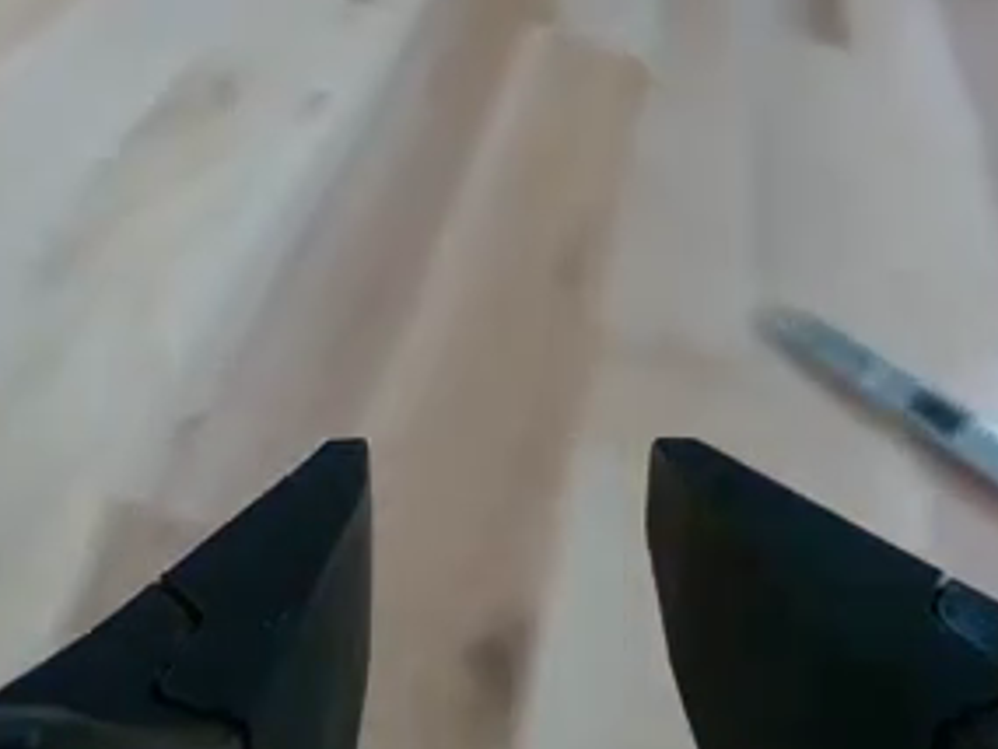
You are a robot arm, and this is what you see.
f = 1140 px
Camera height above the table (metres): 0.177
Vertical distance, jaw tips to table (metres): 0.096
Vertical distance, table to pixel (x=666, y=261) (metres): 0.000
